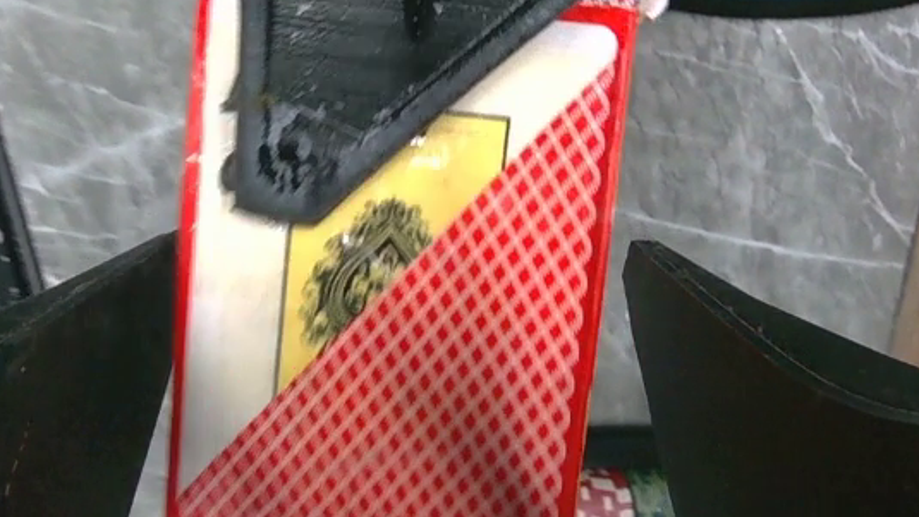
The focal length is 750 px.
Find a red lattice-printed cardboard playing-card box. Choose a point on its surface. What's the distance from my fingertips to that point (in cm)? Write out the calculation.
Where the fingertips would meet: pixel (403, 253), depth ≈ 14.9 cm
Red lattice-printed cardboard playing-card box: pixel (385, 327), depth ≈ 11.2 cm
Ahead = object depth - fingertip depth = 11.2 - 14.9 = -3.7 cm
Right of the fingertips ≈ -0.1 cm
Down from the fingertips ≈ 0.6 cm
Straight-line distance = √(ahead² + right² + down²) = √((-3.7)² + (-0.1)² + 0.6²) = 3.7 cm
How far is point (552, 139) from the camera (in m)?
0.109
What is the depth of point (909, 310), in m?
0.383
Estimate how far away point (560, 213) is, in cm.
11.0
